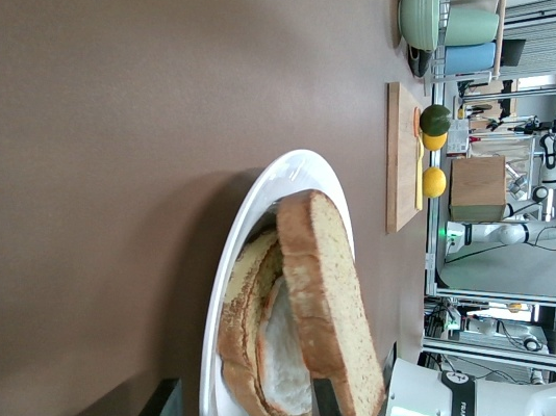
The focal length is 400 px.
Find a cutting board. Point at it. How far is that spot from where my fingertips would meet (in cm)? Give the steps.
Where the fingertips would meet: at (246, 399), depth ≈ 16.4 cm
Cutting board: at (401, 143), depth ≈ 67.3 cm
Forward = object depth - fingertip depth = 67.3 - 16.4 = 50.9 cm
Right of the fingertips ≈ 22.7 cm
Down from the fingertips ≈ -23.7 cm
Total distance = sqrt(forward^2 + right^2 + down^2) = sqrt(50.9^2 + 22.7^2 + (-23.7)^2) = 60.6 cm
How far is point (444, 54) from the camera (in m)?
0.968
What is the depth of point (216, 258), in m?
0.214
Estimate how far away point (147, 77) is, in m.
0.162
